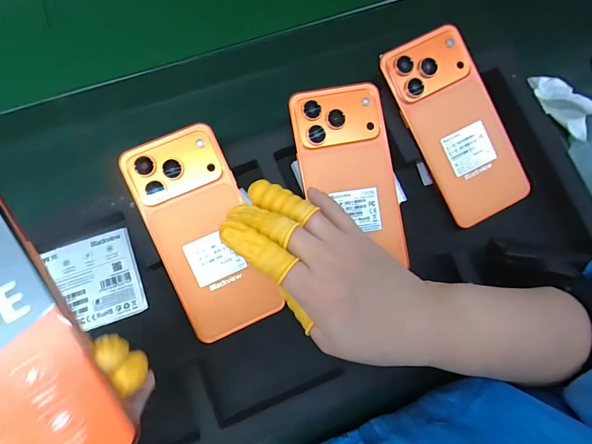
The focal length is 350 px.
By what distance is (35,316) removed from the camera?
168 millimetres

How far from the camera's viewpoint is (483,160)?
297 millimetres

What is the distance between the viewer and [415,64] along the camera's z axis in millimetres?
290

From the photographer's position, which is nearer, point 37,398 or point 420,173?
point 37,398

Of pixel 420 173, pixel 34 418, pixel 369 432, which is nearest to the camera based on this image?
pixel 34 418

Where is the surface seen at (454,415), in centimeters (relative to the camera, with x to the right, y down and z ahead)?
(9.8, 12.0, 21.6)

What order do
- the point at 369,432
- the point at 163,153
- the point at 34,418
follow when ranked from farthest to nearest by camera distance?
the point at 163,153
the point at 369,432
the point at 34,418

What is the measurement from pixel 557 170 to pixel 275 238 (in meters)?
0.253

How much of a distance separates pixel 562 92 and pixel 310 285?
0.309 meters

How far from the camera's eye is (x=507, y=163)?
298 millimetres

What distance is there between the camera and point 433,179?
0.303m

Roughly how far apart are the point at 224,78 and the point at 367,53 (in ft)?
0.460

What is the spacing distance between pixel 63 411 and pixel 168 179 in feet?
0.535

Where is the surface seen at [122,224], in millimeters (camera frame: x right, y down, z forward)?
(-140, 2, 282)

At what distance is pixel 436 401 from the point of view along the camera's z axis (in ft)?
0.793

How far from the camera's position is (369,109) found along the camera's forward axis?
11.37 inches

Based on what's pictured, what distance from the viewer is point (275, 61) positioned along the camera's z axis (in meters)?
0.336

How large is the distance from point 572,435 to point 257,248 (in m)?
0.179

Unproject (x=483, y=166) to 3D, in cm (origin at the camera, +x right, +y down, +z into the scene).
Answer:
(16.0, -4.7, 29.8)

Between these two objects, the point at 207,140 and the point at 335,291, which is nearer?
the point at 335,291

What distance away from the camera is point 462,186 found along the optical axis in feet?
0.979

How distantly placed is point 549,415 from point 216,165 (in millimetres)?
260

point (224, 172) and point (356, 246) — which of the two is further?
point (224, 172)
